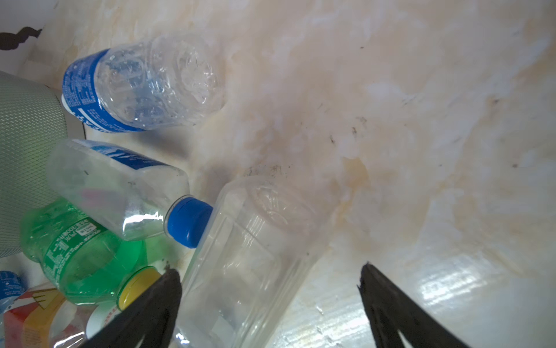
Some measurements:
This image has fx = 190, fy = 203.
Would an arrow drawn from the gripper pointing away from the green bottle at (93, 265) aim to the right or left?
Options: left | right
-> right
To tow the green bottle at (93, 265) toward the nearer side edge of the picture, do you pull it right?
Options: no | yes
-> no
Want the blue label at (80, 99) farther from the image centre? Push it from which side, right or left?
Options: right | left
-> right
